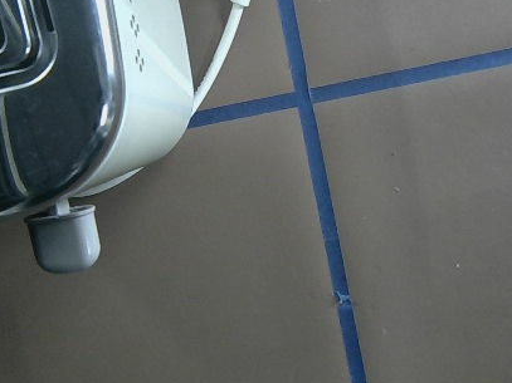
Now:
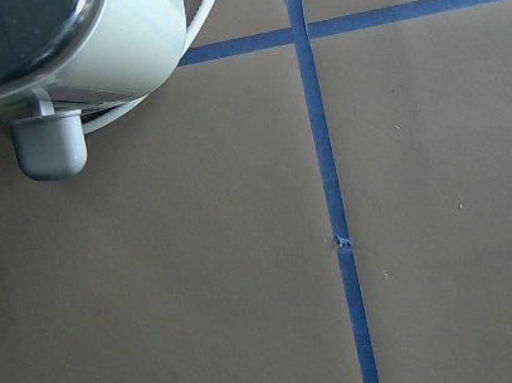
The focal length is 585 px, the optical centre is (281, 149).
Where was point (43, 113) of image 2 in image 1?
[59, 213]
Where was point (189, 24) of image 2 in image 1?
[196, 89]
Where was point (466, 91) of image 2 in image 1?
[464, 154]
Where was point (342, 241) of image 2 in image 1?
[342, 298]
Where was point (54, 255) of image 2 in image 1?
[65, 309]
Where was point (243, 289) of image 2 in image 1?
[246, 343]
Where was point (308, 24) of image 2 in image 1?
[311, 89]
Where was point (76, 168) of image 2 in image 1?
[89, 262]
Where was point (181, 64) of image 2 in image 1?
[189, 127]
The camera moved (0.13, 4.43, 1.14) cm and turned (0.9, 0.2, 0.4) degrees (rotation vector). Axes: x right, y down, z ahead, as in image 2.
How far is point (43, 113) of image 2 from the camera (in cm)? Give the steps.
Same point in image 1: (59, 213)
Lens distortion: small
With the camera's turn undone = (59, 213) rotated by (-0.9, -0.2, -0.4) degrees = (57, 224)
Shift in y = 224 - 113 = 111 px
Pixels from centre = 224 - 149 = 75 px
Depth = (focal length * move down - pixels from centre * move ahead) / shift = (585 * 4.43 - 75 * 1.14) / 111 = (2591.55 - 85.5) / 111 = 2506.05 / 111 = 22.6 cm
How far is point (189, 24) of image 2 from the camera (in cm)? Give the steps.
Same point in image 1: (196, 89)
Lens distortion: small
With the camera's turn undone = (196, 89) rotated by (-0.9, -0.2, -0.4) degrees = (194, 99)
Shift in y = 99 - 24 = 75 px
Pixels from centre = 99 - 149 = -50 px
Depth = (focal length * move down - pixels from centre * move ahead) / shift = (585 * 4.43 - (-50) * 1.14) / 75 = (2591.55 - (-57)) / 75 = 2648.55 / 75 = 35.3 cm
